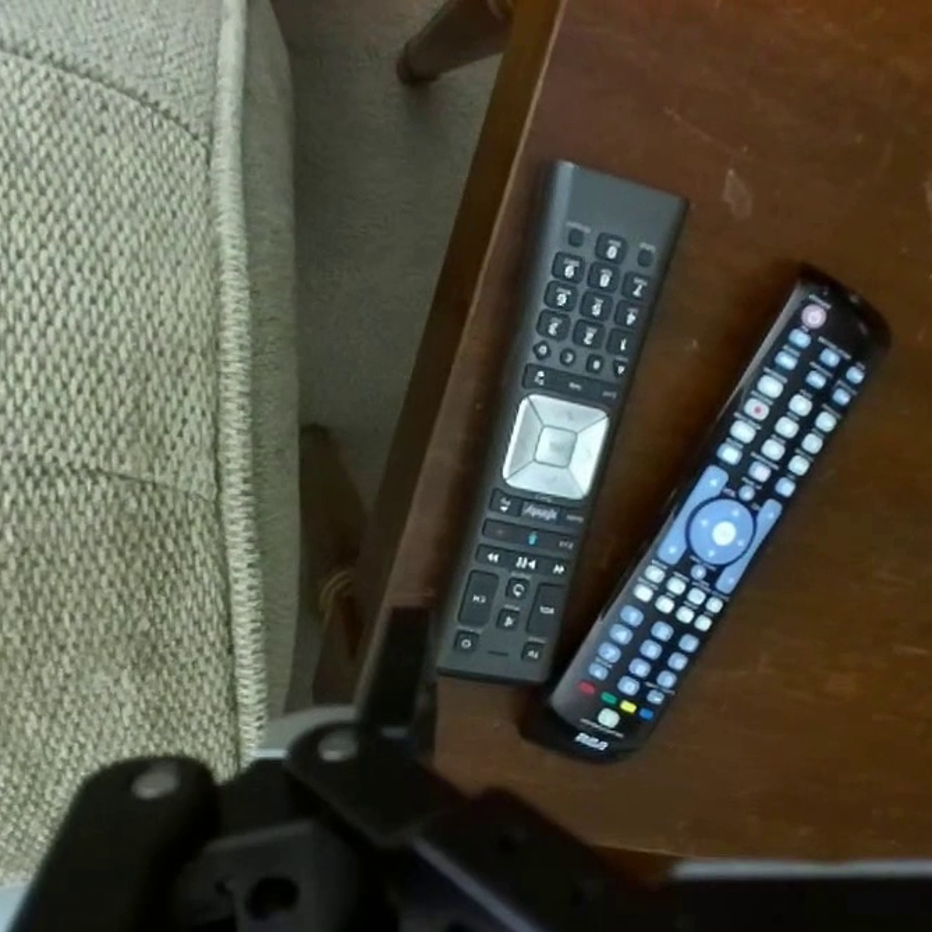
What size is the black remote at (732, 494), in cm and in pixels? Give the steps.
Physical size ≈ 20.2 cm
Edge pixels: (571, 752), (857, 297)
Size in the image = √((857 − 571)² + (752 − 297)²) = 537 px
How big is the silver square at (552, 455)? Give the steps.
Physical size ≈ 3.3 cm
Edge pixels: (542, 493), (568, 402)
Size in the image = √((568 − 542)² + (493 − 402)²) = 95 px
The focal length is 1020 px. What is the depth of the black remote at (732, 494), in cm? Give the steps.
Depth = focal length × physical size ÷ size in the image = 1020 × 20.2 ÷ 537 = 38.4 cm
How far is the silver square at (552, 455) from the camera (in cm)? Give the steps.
Depth = focal length × physical size ÷ size in the image = 1020 × 3.3 ÷ 95 = 35.4 cm
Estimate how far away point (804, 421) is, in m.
0.379
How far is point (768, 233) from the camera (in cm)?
38.5
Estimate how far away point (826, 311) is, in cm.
37.0
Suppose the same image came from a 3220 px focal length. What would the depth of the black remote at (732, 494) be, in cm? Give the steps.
Depth = focal length × physical size ÷ size in the image = 3220 × 20.2 ÷ 537 = 121.1 cm
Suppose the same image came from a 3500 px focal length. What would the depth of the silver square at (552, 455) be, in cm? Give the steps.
Depth = focal length × physical size ÷ size in the image = 3500 × 3.3 ÷ 95 = 121.6 cm
